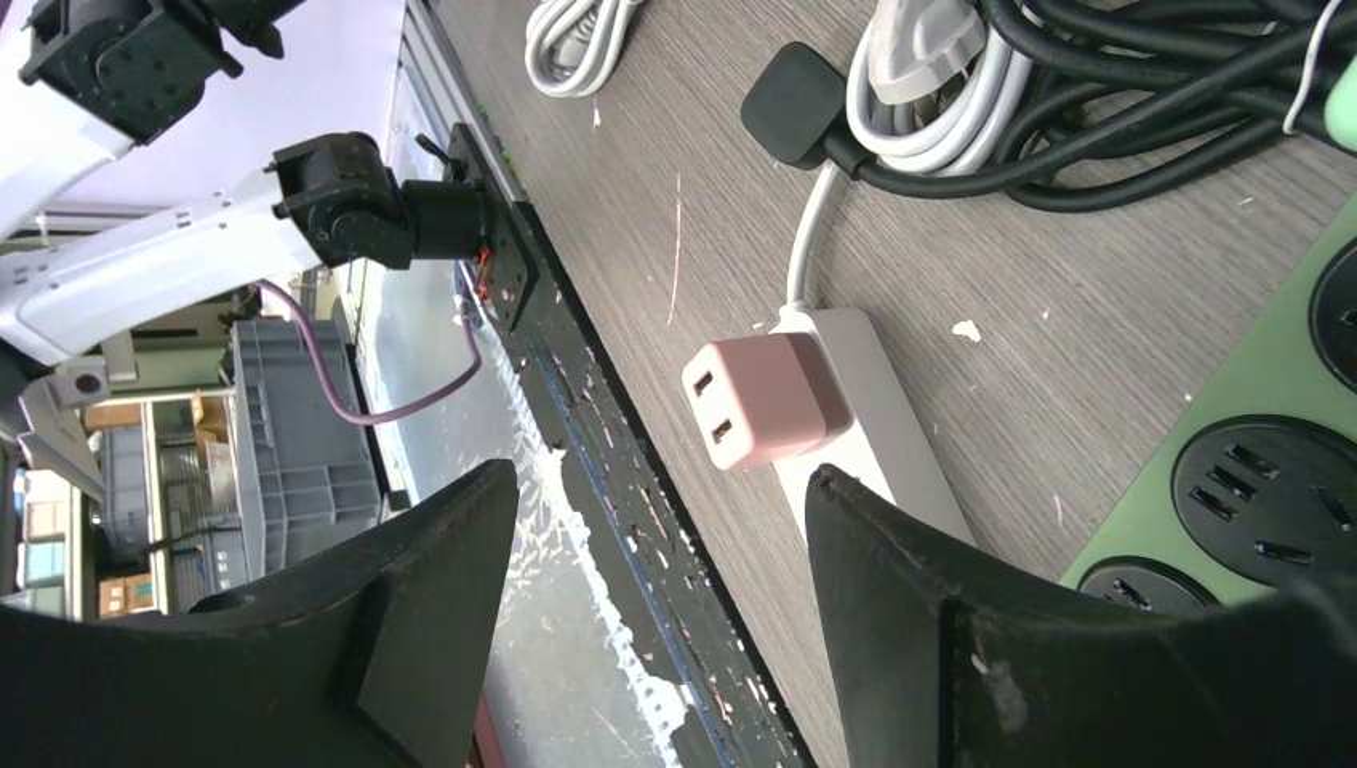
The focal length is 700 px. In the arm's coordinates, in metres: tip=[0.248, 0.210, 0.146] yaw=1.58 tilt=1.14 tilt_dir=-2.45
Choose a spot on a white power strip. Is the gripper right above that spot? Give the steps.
White power strip: pixel (879, 452)
Going straight down, the gripper lands at: (992, 423)
Gap right in the picture ≈ -0.026 m
Gap up in the picture ≈ -0.011 m
Picture right, in the arm's axes = (cos(yaw), sin(yaw)) = (cos(1.58), sin(1.58)) = (-0.009, 1.000)
Picture up, in the arm's axes = (-sin(yaw), cos(yaw)) = (-1.000, -0.009)
Move = gap right × picture right + gap up × picture up = -0.026 × (-0.009, 1.000) + (-0.011) × (-1.000, -0.009) = (0.011, -0.026) m
Goal = tip + move = (0.248, 0.210) + (0.011, -0.026) = (0.259, 0.184) m
Distance to move = √(0.011² + (-0.026)²) = 0.028 m
Lined up (within 0.02 m)? 0.028 ≥ 0.02, so no
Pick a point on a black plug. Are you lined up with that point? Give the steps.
Black plug: pixel (794, 116)
Going straight down, the gripper lands at: (992, 423)
Gap right in the picture ≈ -0.056 m
Gap up in the picture ≈ 0.107 m
Picture right, in the arm's axes = (cos(yaw), sin(yaw)) = (cos(1.58), sin(1.58)) = (-0.009, 1.000)
Picture up, in the arm's axes = (-sin(yaw), cos(yaw)) = (-1.000, -0.009)
Move = gap right × picture right + gap up × picture up = -0.056 × (-0.009, 1.000) + 0.107 × (-1.000, -0.009) = (-0.106, -0.057) m
Goal = tip + move = (0.248, 0.210) + (-0.106, -0.057) = (0.142, 0.153) m
Distance to move = √((-0.106)² + (-0.057)²) = 0.120 m
Lined up (within 0.02 m)? 0.120 ≥ 0.02, so no
